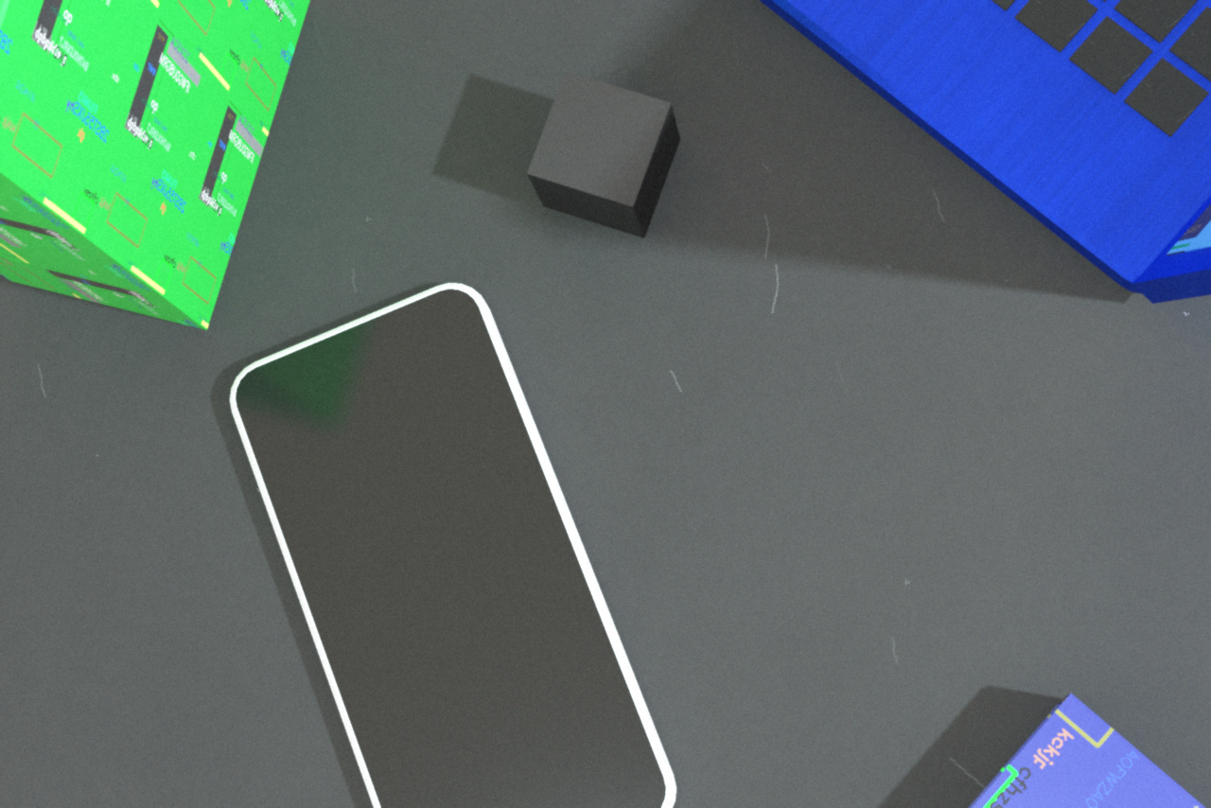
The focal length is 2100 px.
Operator: In this picture, how far from the camera is the cube at <605, 154>? Report lengths in millimeters. Answer in JSON.
Robot: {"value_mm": 565}
Operator: The point at <477, 417> is how far from the camera? Report lengths in millimeters. Answer in JSON.
Robot: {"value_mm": 578}
Operator: how far away is the point at <1056, 176> from the camera in this shot
Report lengths in millimeters. Answer in JSON.
Robot: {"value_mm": 568}
Operator: Now find how far the point at <503, 745> is from the cube at <605, 154>. Report lengths in millimeters. Answer in JSON.
Robot: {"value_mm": 160}
